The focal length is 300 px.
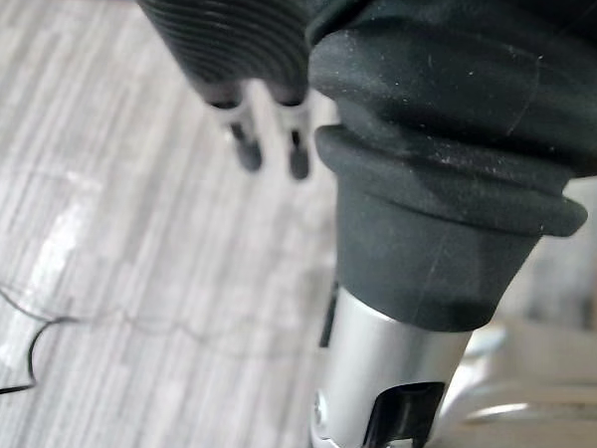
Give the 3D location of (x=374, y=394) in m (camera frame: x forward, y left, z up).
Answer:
(0.132, -0.034, -0.077)

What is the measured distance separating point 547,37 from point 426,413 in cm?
15.1

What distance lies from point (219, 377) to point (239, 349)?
5.5 centimetres

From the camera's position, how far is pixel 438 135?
0.069 metres

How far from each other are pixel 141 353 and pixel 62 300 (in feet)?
0.633

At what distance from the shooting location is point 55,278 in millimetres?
581

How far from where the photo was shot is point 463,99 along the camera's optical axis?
0.081 m

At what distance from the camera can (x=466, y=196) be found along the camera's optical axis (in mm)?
70

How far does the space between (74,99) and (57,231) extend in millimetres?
293

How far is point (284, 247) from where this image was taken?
1.771 feet

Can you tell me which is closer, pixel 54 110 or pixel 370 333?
pixel 370 333

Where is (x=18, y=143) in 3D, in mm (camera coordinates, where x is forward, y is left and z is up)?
(665, 597, 170)

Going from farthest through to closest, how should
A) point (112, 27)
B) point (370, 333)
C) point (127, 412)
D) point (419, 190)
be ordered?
1. point (112, 27)
2. point (127, 412)
3. point (370, 333)
4. point (419, 190)

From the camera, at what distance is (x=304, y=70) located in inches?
4.47

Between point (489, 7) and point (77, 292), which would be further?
point (77, 292)

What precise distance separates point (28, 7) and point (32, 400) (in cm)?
90.2

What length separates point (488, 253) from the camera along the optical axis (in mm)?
96

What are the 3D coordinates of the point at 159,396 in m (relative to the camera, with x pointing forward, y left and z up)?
(0.502, 0.234, -0.291)

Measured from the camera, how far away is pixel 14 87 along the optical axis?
0.710 meters

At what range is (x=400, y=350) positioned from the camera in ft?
0.388

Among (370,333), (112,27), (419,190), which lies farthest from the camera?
(112,27)

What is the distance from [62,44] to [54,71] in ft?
0.236

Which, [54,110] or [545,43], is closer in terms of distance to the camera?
[545,43]
